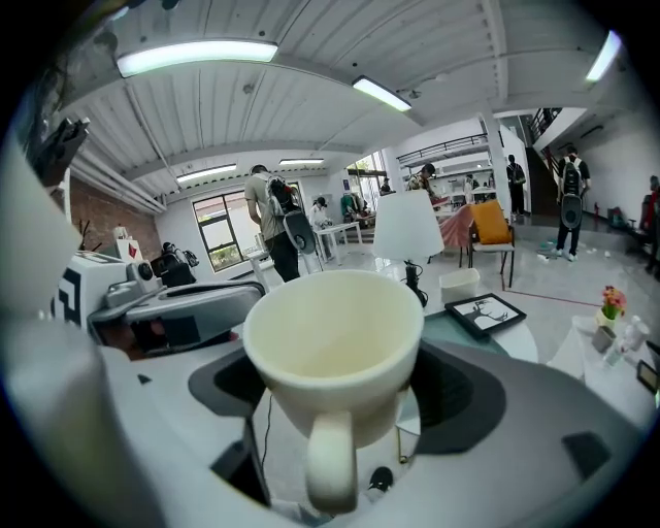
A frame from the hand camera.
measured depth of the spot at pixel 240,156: 2641 mm
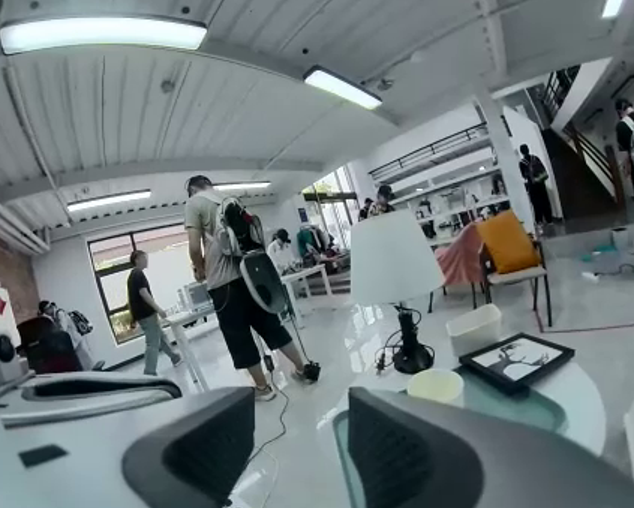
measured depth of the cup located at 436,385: 276 mm
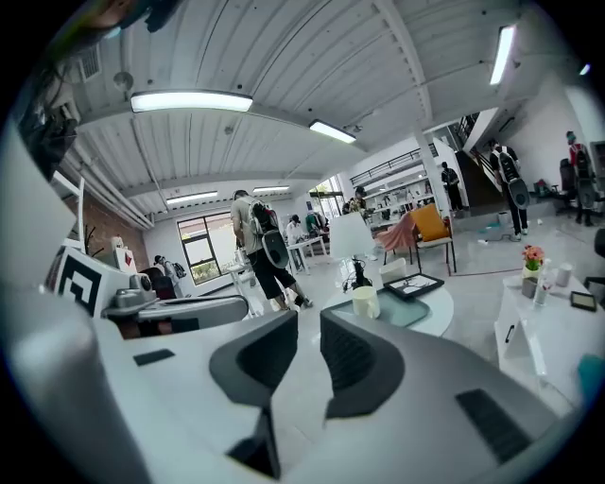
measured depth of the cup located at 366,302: 391 mm
